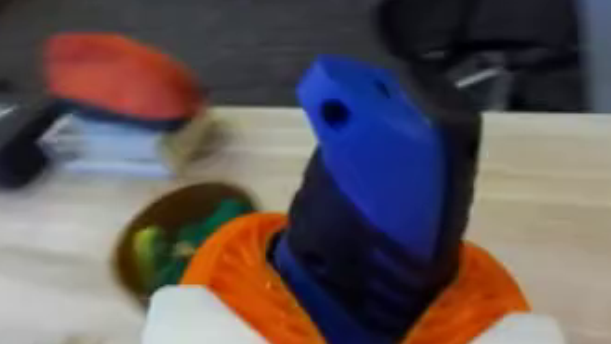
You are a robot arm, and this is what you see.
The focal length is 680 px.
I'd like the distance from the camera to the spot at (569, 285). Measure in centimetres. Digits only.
56.1

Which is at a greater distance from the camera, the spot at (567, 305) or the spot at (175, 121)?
spot at (175, 121)

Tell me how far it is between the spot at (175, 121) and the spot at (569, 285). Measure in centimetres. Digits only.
47.3

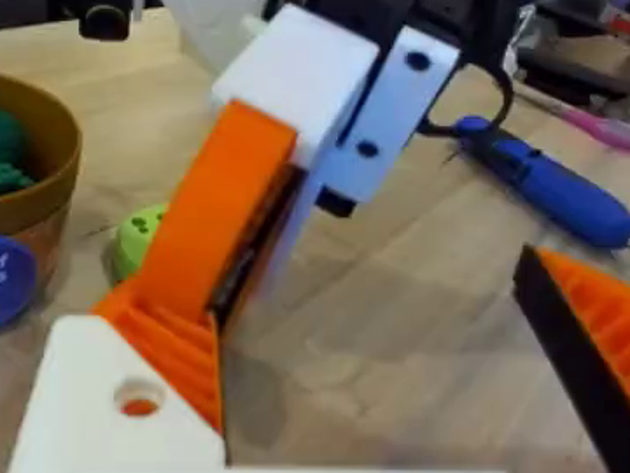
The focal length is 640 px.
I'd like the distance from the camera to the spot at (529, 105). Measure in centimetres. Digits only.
90.9

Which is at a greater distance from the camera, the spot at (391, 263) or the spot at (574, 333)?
spot at (391, 263)

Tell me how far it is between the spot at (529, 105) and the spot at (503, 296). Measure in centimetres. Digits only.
47.1

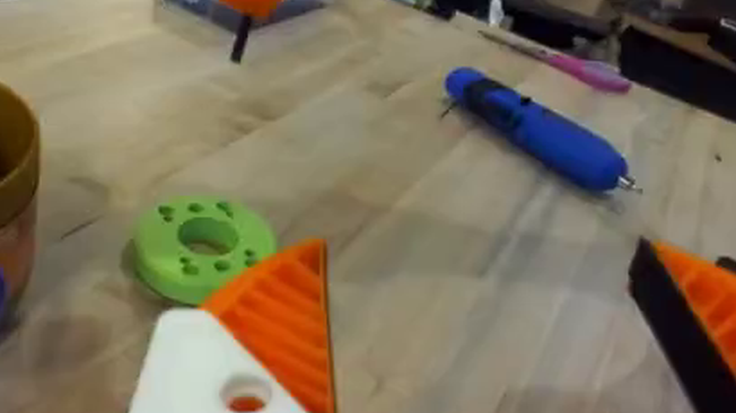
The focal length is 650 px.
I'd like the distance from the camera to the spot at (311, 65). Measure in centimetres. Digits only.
70.0

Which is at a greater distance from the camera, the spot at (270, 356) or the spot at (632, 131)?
spot at (632, 131)

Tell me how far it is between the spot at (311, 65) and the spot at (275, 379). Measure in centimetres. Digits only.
61.7

